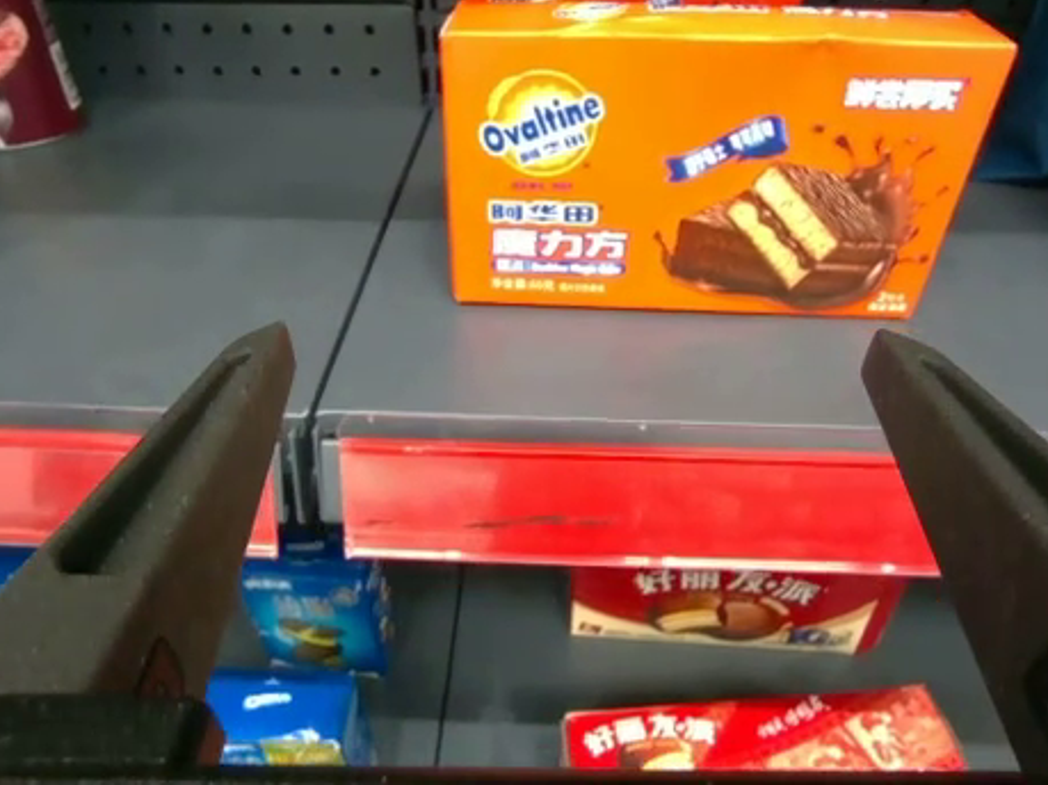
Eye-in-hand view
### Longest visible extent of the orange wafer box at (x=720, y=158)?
181mm

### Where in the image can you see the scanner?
Not in view

